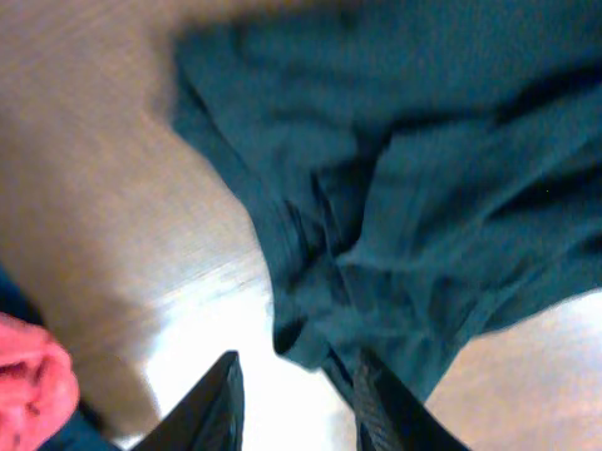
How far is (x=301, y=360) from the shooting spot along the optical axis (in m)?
0.25

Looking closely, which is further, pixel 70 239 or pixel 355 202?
pixel 70 239

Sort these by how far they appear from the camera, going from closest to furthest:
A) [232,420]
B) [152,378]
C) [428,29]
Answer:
[232,420] → [428,29] → [152,378]

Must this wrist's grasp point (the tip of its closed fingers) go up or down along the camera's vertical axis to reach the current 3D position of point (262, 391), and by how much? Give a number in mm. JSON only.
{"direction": "down", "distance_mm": 78}

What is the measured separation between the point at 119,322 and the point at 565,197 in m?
0.26

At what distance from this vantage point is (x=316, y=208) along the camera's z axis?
21.0 centimetres

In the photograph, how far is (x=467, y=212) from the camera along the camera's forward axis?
195mm

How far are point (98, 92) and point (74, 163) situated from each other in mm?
42

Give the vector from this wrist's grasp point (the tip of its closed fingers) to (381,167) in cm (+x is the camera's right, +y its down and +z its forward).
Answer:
(3.9, -6.2, 9.9)

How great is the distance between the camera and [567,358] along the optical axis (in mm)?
249

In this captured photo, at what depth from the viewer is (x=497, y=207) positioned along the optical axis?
19.3 cm

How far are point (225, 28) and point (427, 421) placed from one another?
175mm

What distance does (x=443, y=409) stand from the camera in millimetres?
273

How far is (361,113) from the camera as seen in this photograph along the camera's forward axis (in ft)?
0.63

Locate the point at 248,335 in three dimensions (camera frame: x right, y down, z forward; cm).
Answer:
(-3.2, 6.9, 25.4)

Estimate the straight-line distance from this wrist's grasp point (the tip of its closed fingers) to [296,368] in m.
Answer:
0.18

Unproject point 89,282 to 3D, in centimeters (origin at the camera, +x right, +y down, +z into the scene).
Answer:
(-12.7, 3.4, 24.4)

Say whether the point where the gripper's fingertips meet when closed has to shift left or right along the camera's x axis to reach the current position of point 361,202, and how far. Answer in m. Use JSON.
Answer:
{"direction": "right", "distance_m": 0.031}

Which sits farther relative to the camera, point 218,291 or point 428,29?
point 218,291

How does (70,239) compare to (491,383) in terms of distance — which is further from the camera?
(491,383)

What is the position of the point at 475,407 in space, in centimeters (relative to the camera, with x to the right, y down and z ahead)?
(11.7, 12.2, 27.1)

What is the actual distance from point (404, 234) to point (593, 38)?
117 millimetres

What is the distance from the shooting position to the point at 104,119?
20.2 centimetres

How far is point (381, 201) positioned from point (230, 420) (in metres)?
0.14

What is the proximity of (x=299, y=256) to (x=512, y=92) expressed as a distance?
13.1cm

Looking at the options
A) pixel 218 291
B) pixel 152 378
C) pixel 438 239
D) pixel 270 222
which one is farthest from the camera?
pixel 152 378

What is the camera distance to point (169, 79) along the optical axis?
19.2cm
